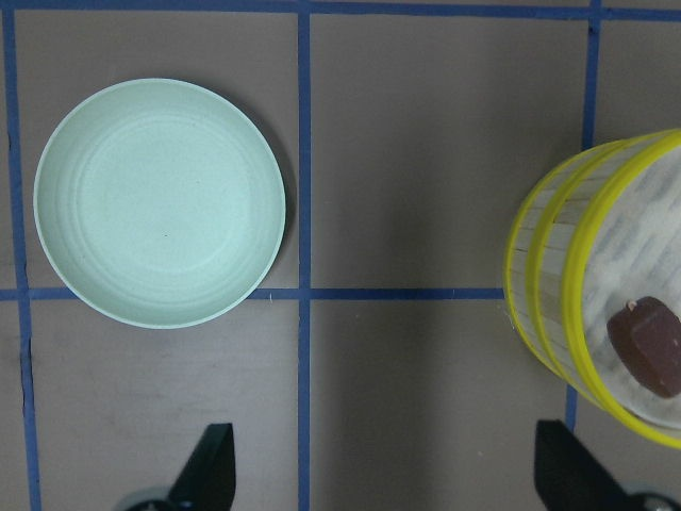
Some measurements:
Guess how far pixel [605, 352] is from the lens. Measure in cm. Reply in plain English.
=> Pixel [605, 352] sits 33.6 centimetres from the camera.
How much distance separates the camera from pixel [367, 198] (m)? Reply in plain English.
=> In camera coordinates, pixel [367, 198] has a depth of 0.426 metres.
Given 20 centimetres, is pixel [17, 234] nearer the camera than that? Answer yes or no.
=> no
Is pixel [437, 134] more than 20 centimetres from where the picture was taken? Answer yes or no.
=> yes
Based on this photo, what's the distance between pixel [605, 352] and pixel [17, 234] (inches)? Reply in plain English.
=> A string stretched from pixel [605, 352] to pixel [17, 234] would measure 18.7 inches.
